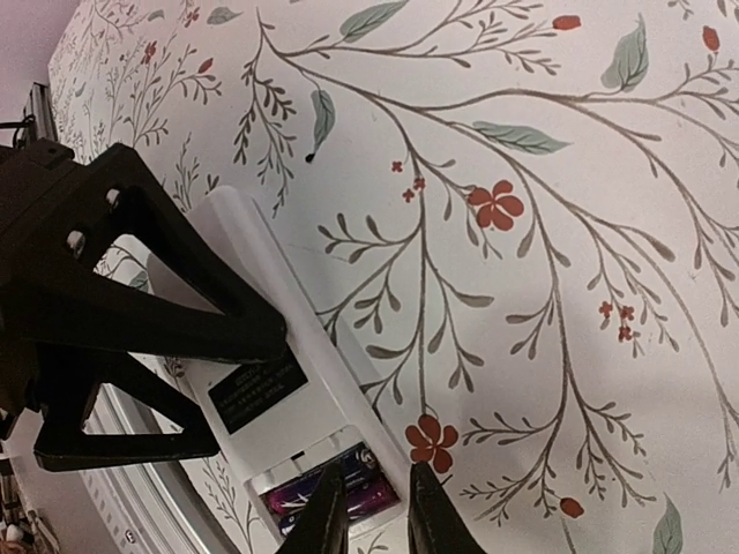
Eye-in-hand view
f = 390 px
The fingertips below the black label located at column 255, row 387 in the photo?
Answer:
Yes.
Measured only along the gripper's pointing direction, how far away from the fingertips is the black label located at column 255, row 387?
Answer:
Close to 2.9 centimeters.
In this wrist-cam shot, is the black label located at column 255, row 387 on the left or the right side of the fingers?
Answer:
Looks like left.
